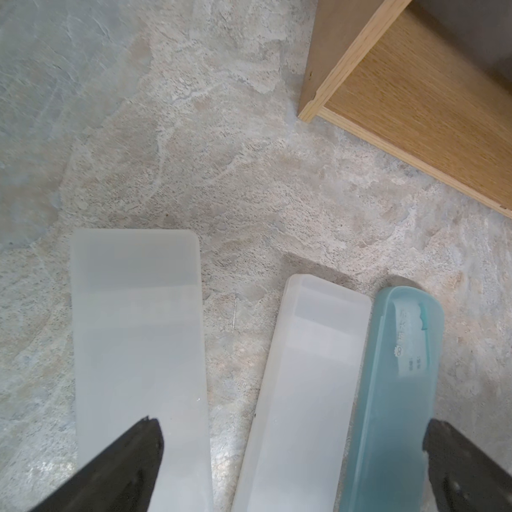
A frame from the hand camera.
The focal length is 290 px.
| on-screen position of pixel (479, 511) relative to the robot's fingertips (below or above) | below |
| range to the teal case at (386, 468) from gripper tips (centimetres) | 19.3 |
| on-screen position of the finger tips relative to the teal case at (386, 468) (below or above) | above |
